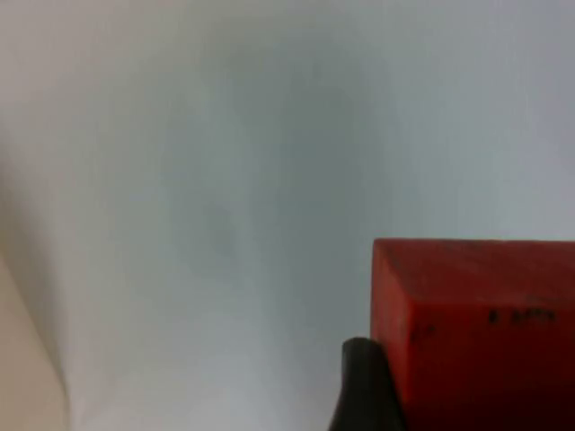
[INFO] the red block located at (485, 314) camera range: 8.6 centimetres
